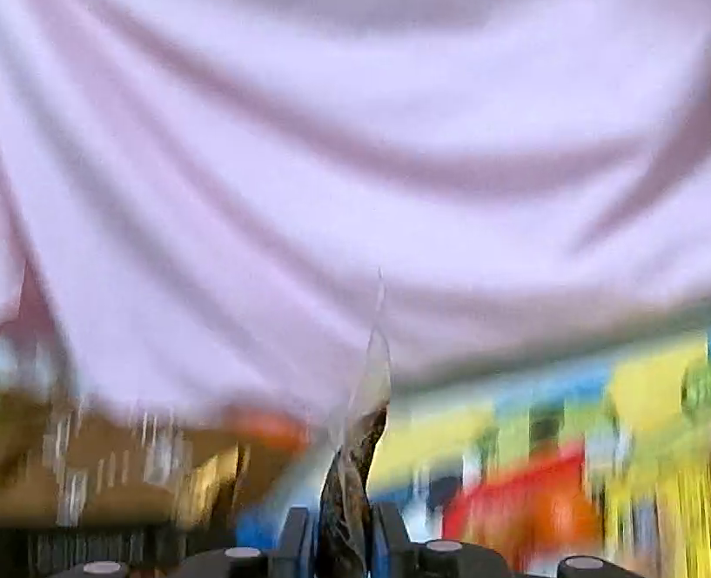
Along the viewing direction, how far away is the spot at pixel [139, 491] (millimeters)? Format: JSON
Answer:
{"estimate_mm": 368}
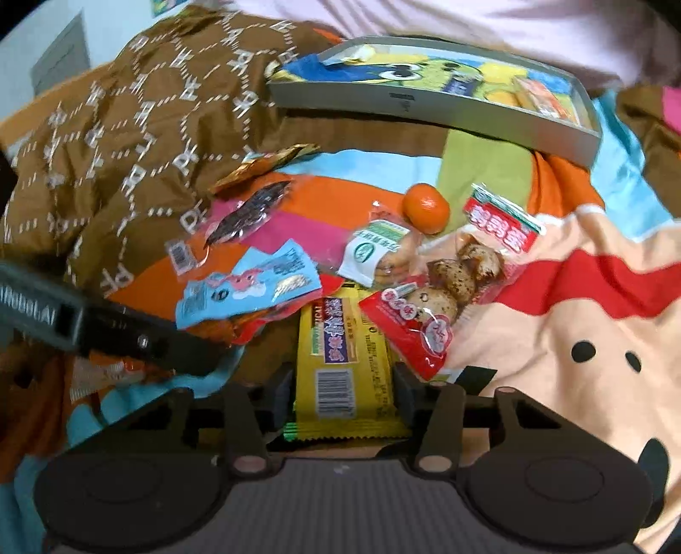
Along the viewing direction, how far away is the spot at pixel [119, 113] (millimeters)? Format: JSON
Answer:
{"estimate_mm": 288}
